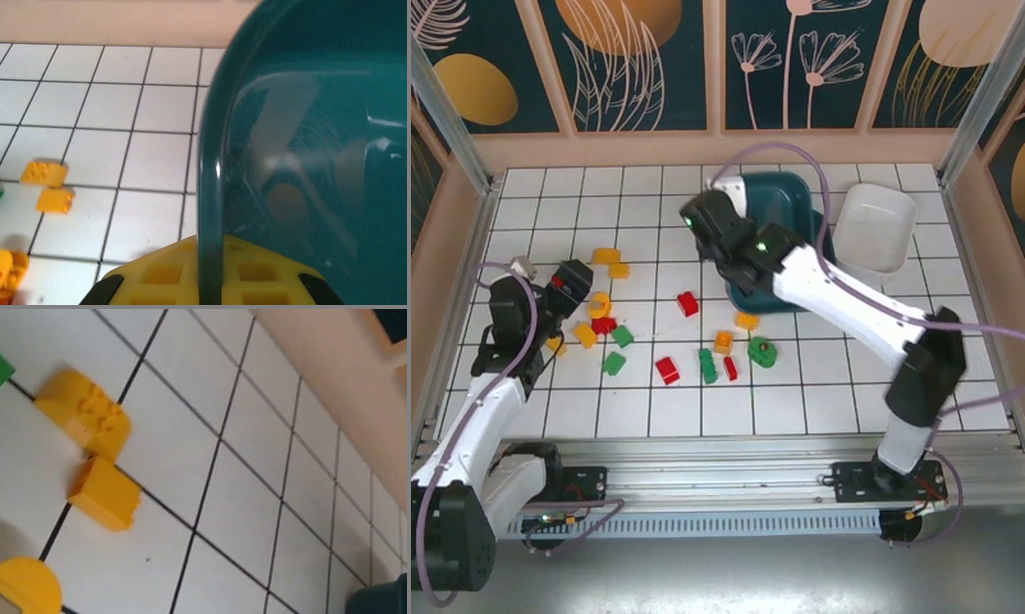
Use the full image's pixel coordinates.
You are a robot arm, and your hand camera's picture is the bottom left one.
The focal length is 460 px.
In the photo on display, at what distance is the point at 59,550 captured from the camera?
0.849 ft

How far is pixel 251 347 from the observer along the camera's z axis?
508mm

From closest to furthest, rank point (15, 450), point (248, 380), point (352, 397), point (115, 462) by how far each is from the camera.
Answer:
1. point (15, 450)
2. point (115, 462)
3. point (248, 380)
4. point (352, 397)

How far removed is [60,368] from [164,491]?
4.37 inches

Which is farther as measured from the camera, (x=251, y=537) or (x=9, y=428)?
(x=251, y=537)

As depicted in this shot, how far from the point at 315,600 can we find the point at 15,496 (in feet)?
1.034

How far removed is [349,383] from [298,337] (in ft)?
0.300

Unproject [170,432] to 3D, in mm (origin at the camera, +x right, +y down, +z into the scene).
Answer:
(-25, -23, 363)

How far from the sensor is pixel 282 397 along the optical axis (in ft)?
1.735

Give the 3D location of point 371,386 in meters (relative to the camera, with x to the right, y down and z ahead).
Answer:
(0.210, -0.094, 0.574)

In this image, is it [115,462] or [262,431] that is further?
[262,431]

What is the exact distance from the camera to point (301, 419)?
21.63 inches

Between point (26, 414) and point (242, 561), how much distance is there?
0.207 m

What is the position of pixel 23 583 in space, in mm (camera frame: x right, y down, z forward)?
(-81, 55, 205)

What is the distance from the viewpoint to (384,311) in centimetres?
50.1

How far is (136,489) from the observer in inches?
11.76

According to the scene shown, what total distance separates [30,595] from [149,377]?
0.206 meters

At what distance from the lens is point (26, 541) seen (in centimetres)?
24.6

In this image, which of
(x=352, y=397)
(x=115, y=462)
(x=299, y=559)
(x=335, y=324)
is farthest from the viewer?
(x=352, y=397)

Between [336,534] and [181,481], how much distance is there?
0.832 feet

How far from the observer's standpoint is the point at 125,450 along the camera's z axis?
322 millimetres

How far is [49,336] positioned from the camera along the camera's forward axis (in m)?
0.302

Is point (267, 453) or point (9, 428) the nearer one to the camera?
point (9, 428)
